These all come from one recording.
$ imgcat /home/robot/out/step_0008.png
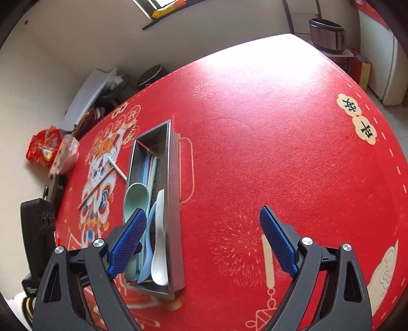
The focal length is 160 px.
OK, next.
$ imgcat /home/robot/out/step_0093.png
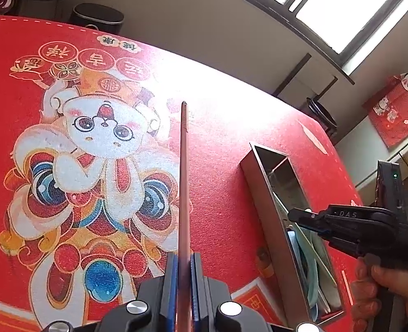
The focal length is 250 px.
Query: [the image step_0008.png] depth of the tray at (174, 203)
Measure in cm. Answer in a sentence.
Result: Relative to the camera, the tray at (174, 203) sits at a depth of 22.2 cm.
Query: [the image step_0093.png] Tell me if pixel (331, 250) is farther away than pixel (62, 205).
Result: yes
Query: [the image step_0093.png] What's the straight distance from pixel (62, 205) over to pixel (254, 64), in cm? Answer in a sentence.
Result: As the crow flies, pixel (62, 205) to pixel (254, 64) is 145.1 cm.
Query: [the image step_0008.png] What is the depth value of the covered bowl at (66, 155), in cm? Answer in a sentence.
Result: The covered bowl at (66, 155) appears at a camera distance of 51.1 cm.
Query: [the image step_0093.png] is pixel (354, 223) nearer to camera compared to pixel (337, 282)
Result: yes
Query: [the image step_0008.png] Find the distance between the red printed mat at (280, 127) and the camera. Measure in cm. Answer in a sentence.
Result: The distance between the lens and the red printed mat at (280, 127) is 21.6 cm.
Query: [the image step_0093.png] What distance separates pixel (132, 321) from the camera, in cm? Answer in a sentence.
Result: The z-distance from the camera to pixel (132, 321) is 6.6 cm.
